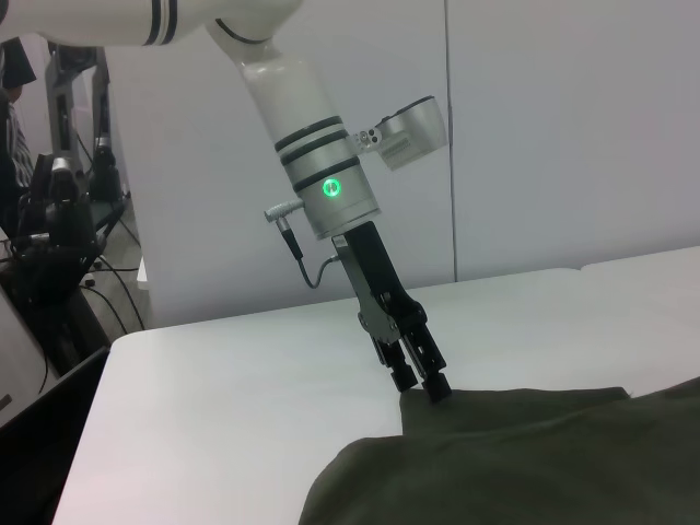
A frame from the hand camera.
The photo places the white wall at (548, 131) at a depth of 87 cm.
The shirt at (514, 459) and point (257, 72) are 34 cm apart.
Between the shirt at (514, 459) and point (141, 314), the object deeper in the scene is point (141, 314).
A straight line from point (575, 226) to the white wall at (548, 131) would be 14 cm long.
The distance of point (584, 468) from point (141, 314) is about 170 cm.
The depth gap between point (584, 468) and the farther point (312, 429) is 10 cm.
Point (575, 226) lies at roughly 92 cm from the camera.
